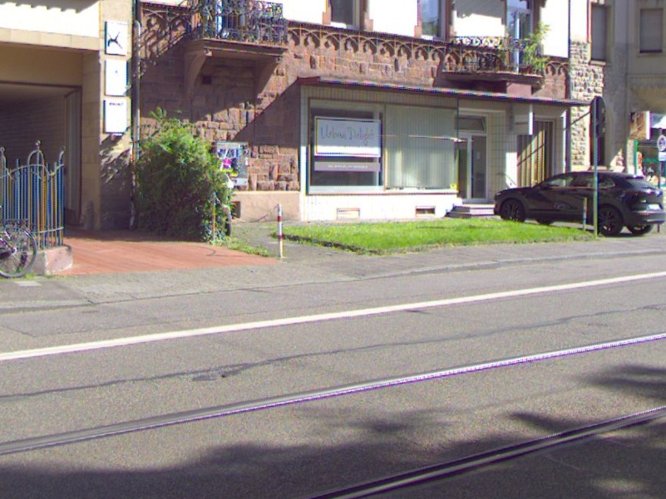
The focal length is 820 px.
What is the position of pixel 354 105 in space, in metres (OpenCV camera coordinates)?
(0.64, -4.27, 25.46)

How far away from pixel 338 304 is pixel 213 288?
1936 millimetres

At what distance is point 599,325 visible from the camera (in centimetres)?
850

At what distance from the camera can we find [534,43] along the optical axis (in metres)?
27.1

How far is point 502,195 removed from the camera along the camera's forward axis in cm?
2355

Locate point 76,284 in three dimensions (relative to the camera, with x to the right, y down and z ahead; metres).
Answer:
(-3.30, 0.45, 10.31)

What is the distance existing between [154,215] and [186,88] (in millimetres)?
3572

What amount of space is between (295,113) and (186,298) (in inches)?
490

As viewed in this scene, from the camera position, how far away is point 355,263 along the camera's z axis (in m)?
13.5

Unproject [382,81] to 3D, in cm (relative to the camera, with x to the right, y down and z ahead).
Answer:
(130, -432, 2203)

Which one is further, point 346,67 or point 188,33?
point 346,67

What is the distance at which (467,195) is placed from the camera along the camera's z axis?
26944 millimetres

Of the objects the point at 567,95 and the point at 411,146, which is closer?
the point at 411,146

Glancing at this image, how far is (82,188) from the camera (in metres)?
18.0

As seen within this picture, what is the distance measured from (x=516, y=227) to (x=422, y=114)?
678cm

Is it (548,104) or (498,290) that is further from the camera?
(548,104)

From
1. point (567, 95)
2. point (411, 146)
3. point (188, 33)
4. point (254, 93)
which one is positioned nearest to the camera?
point (188, 33)

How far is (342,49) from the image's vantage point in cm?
2219

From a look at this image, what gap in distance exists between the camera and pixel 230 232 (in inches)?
638

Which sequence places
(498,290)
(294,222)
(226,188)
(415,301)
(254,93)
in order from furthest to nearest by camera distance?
(254,93), (294,222), (226,188), (498,290), (415,301)

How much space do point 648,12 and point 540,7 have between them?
5390 mm

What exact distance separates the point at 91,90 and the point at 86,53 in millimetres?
839

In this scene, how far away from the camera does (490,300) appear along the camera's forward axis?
10.1 meters
